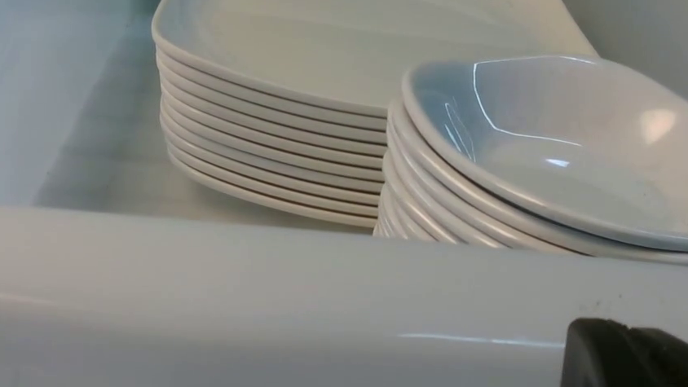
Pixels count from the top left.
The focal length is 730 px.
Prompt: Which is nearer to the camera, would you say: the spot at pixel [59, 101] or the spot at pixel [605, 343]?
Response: The spot at pixel [605, 343]

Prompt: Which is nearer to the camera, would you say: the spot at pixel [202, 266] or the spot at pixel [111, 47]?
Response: The spot at pixel [202, 266]

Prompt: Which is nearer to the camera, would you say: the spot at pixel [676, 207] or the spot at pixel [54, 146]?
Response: The spot at pixel [676, 207]

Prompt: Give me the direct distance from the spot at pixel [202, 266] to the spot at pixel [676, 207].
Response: 19.2 cm

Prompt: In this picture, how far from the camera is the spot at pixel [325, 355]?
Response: 12.7 cm

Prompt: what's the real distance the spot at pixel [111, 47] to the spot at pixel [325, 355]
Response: 43.9 cm

